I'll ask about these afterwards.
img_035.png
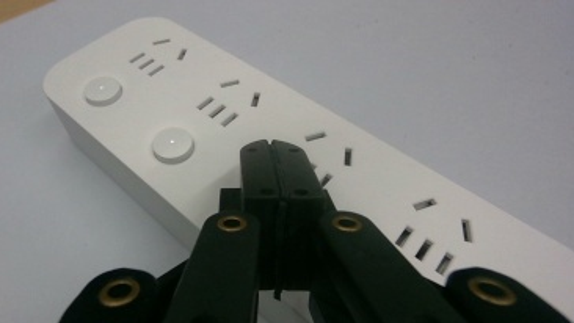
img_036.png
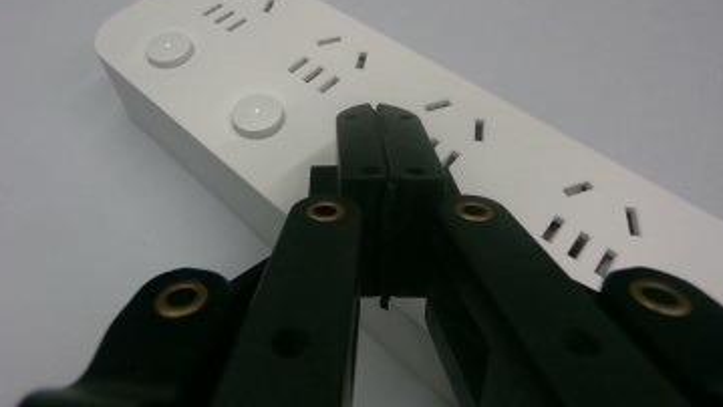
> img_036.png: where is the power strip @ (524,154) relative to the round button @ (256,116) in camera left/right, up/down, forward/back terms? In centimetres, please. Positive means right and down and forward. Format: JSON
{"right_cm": 7.3, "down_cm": 1.1, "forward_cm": -0.6}
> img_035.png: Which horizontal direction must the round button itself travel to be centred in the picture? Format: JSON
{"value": "right"}
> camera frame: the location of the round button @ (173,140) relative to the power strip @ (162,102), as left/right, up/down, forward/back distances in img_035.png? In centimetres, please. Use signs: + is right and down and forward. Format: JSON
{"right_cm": 0.7, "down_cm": 1.7, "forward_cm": -1.3}
